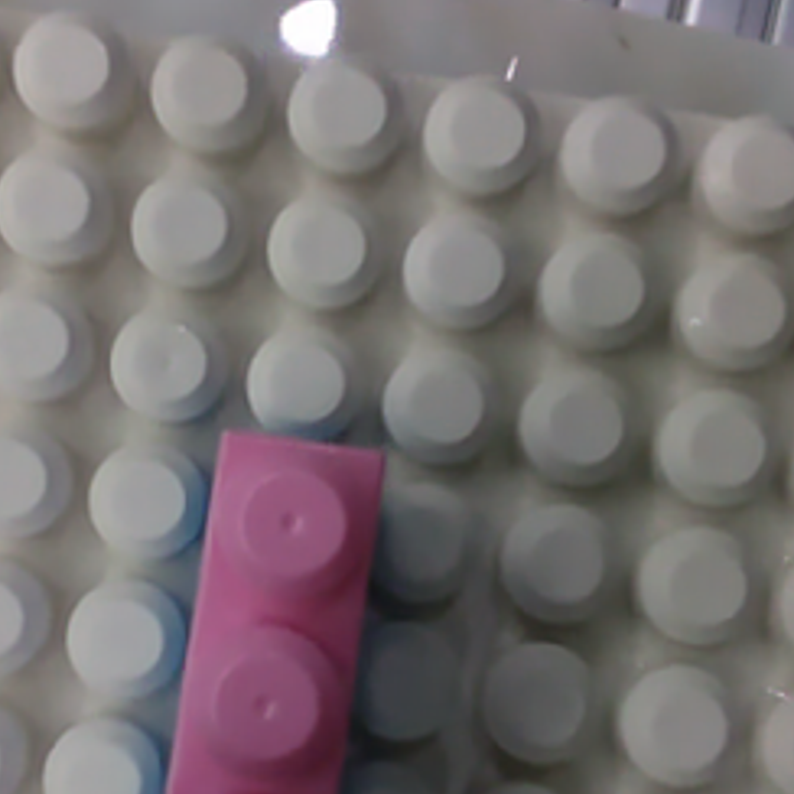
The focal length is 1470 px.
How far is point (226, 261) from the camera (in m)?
0.338
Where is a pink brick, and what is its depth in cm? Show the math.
Position in the image: (297, 486)
Opposite edges: (186, 660), (353, 686)
Apparent size = √((353 − 186)² + (686 − 660)²) = 169 px
Real size ≈ 3.1 cm
Distance from the camera = focal length × real size ÷ apparent size = 1470 × 3.1 ÷ 169 = 27.0 cm
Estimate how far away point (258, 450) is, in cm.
27.2
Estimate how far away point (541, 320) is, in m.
0.342
